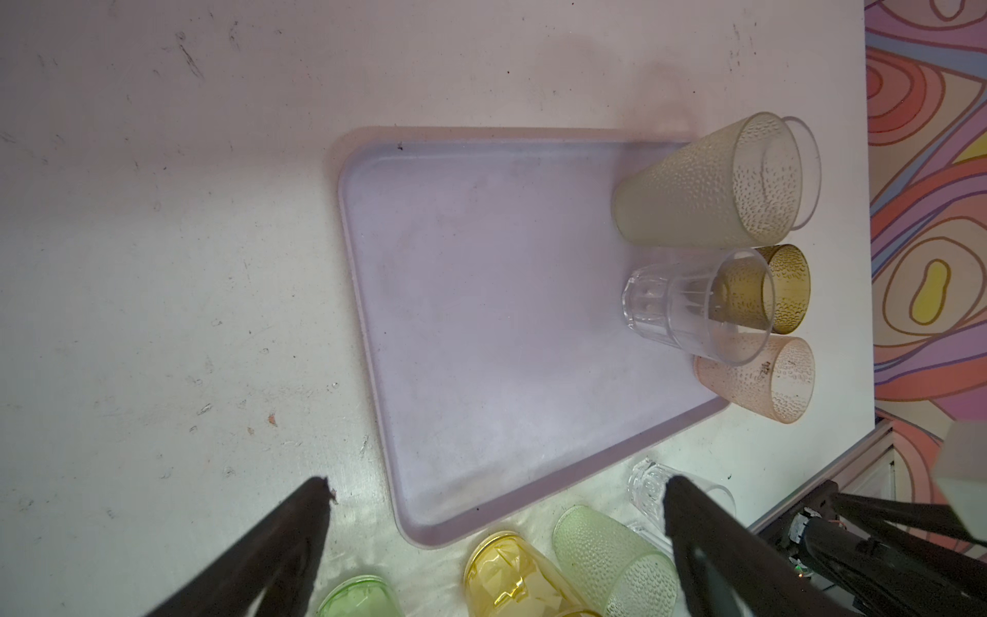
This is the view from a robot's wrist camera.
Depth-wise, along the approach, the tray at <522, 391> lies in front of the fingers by 16.2 cm.
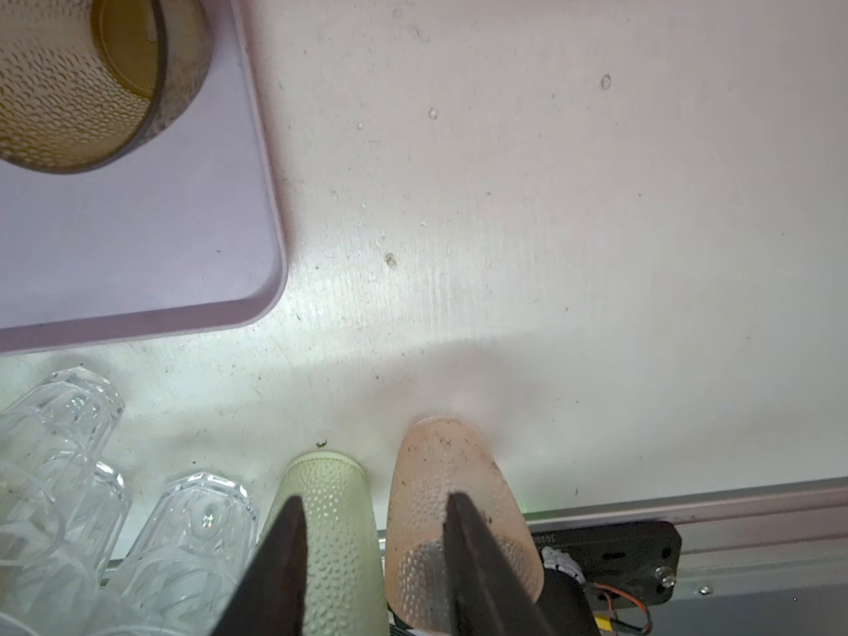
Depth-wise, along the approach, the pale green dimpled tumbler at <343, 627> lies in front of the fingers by 4.4 cm.
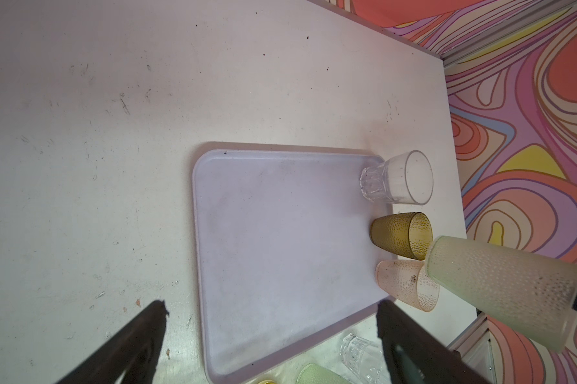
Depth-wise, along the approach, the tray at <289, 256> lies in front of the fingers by 18.3 cm.
